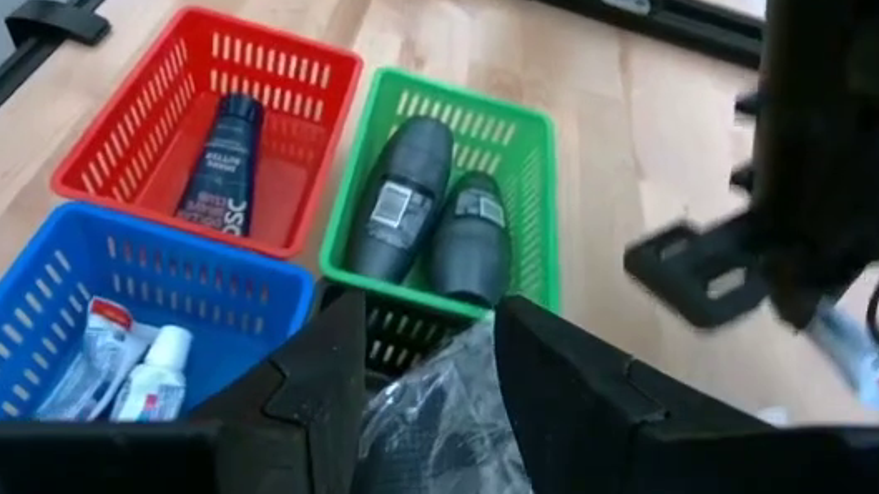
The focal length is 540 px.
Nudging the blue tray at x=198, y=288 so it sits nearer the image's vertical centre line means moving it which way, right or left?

right

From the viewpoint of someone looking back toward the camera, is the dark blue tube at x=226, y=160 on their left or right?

right

